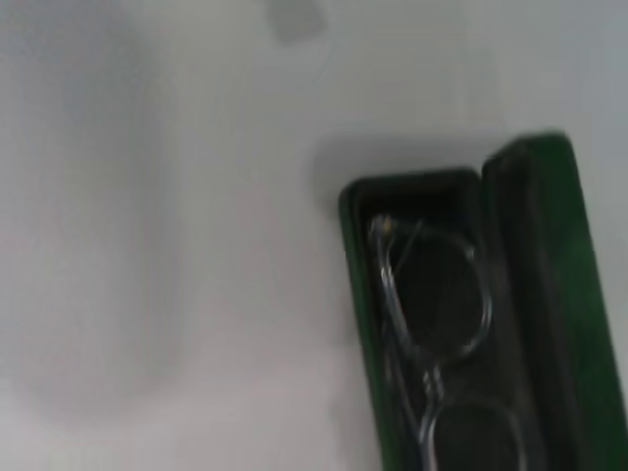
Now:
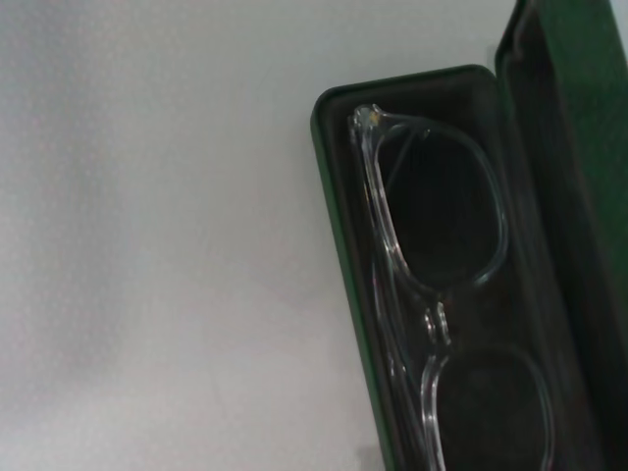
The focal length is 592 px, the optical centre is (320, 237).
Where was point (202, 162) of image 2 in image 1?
[246, 233]
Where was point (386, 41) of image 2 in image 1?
[396, 145]
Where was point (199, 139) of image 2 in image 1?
[245, 214]
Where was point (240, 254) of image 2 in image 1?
[272, 310]
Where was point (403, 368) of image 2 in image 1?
[397, 411]
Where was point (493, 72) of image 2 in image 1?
[476, 177]
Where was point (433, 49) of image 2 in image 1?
[432, 154]
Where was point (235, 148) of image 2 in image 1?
[272, 223]
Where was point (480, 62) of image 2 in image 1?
[467, 167]
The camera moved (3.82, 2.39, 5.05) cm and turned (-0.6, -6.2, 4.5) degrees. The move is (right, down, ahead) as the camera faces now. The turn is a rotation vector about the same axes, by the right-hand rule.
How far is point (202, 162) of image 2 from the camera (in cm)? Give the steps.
Match in image 1: (246, 233)
Lens distortion: small
Corrected for the turn = (246, 233) rotated by (0.6, 6.2, -4.5) degrees = (310, 230)
Parallax in x = 310 − 202 = 108 px
Pixels from centre = 310 − 320 = -10 px
Depth = (focal length × move right − pixels from centre × move ahead) / parallax = (592 × 3.82 − (-10) × 5.05) / 108 = (2261.44 − (-50.5)) / 108 = 2311.94 / 108 = 21.4 cm
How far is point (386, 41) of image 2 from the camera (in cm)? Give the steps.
Match in image 1: (396, 145)
Lens distortion: small
Corrected for the turn = (396, 145) rotated by (0.6, 6.2, -4.5) degrees = (454, 128)
Parallax in y = 128 − 41 = 87 px
Pixels from centre = 128 − 237 = -109 px
Depth = (focal length × move down − pixels from centre × move ahead) / parallax = (592 × 2.39 − (-109) × 5.05) / 87 = (1414.88 − (-550.45)) / 87 = 1965.33 / 87 = 22.6 cm
